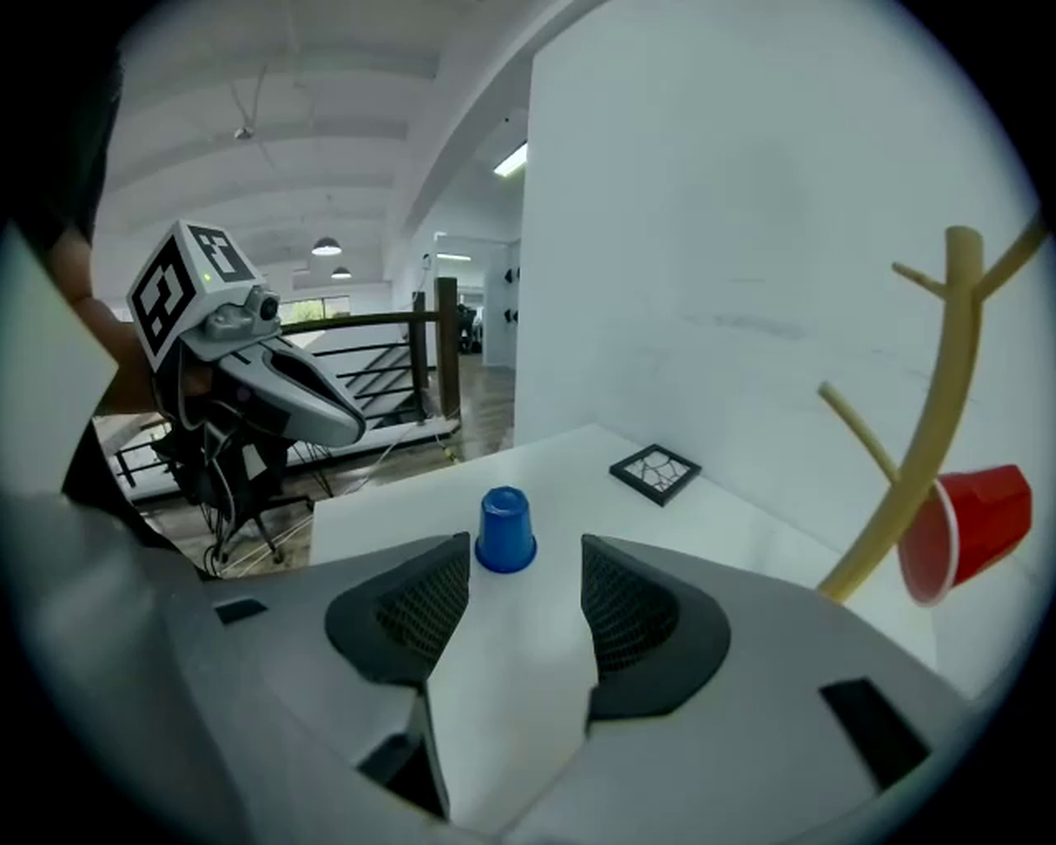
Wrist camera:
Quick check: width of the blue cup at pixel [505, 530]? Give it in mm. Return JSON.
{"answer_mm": 54}
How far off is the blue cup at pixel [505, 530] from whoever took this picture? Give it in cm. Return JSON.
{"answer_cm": 23.7}
